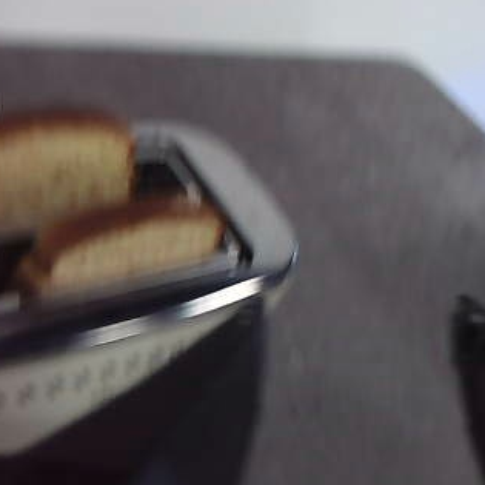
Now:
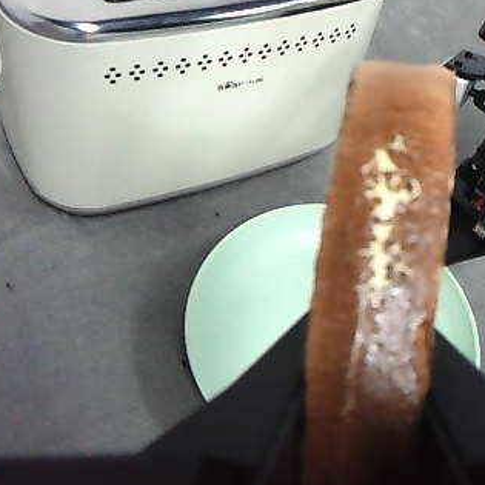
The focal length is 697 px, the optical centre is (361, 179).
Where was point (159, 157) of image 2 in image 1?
hidden
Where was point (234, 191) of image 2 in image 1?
out of view
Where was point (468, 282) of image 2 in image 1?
out of view
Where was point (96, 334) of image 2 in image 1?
out of view
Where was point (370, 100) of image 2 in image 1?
moved
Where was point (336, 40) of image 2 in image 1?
hidden
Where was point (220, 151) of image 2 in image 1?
hidden
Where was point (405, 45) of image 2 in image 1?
hidden
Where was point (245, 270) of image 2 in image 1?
out of view
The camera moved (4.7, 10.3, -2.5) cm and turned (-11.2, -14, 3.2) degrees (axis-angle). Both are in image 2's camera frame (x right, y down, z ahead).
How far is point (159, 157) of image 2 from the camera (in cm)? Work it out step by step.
Same point in image 1: hidden, so can't triangulate
Depth: about 46.7 cm
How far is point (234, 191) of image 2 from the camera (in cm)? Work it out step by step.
Same point in image 1: out of view, so can't triangulate
Depth: about 55.3 cm
